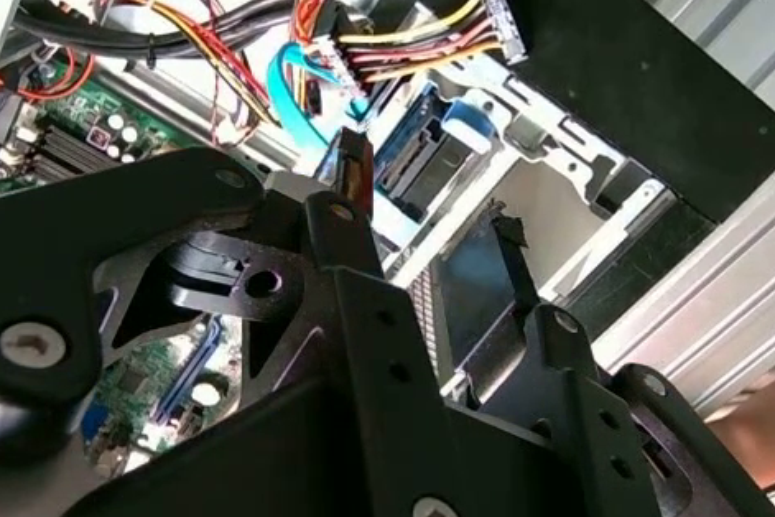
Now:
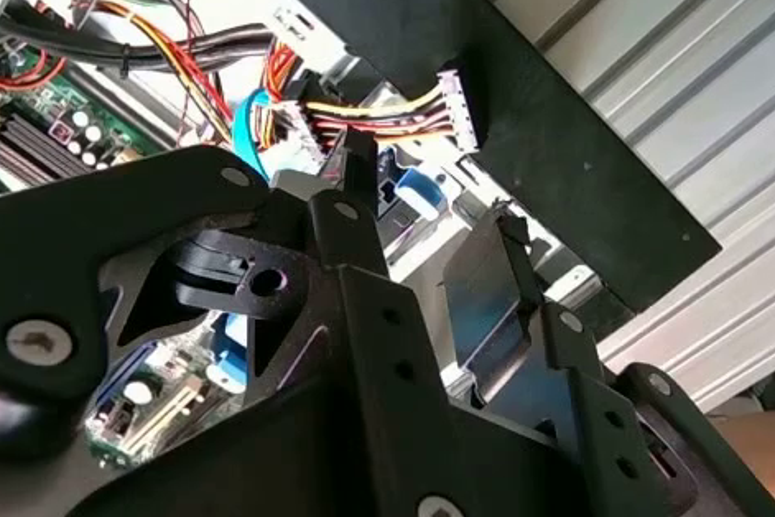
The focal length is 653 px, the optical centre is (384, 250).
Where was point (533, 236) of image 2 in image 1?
[595, 154]
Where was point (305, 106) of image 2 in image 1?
[338, 40]
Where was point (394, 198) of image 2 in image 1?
[442, 135]
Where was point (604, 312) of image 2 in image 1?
[681, 227]
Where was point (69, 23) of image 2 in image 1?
[93, 21]
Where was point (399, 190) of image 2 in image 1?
[446, 124]
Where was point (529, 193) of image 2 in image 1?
[584, 105]
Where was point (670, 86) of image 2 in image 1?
[714, 2]
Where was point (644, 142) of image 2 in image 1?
hidden
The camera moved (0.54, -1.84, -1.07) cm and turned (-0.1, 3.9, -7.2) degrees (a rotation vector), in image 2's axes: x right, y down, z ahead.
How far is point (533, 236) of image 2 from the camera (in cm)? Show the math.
Match in image 1: (595, 154)
Lens distortion: small
Without the rotation = (595, 154) rotated by (0.1, -3.9, 7.2) degrees = (557, 179)
Shift in y = 179 − 236 = -57 px
Pixels from centre = 179 − 250 = -71 px
Depth = (focal length × move down − pixels from centre × move ahead) / shift = (653 × (-1.84) − (-71) × (-1.07)) / (-57) = (-1201.52 − 75.97) / (-57) = -1277.49 / (-57) = 22.4 cm
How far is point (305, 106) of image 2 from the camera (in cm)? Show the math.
Match in image 1: (338, 40)
Lens distortion: small
Without the rotation = (338, 40) rotated by (0.1, -3.9, 7.2) degrees = (320, 31)
Shift in y = 31 − 106 = -75 px
Pixels from centre = 31 − 250 = -219 px
Depth = (focal length × move down − pixels from centre × move ahead) / shift = (653 × (-1.84) − (-219) × (-1.07)) / (-75) = (-1201.52 − 234.33) / (-75) = -1435.85 / (-75) = 19.1 cm
